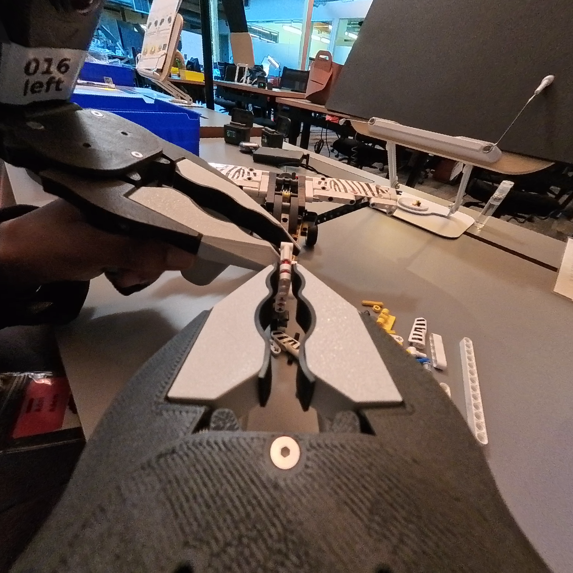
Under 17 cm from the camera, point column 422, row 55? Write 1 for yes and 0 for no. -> 0
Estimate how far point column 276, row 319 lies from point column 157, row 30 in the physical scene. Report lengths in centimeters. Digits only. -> 148.8
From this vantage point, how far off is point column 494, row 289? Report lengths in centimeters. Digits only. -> 32.2
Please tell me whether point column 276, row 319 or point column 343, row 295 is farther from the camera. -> point column 343, row 295
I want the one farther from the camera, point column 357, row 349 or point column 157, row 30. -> point column 157, row 30
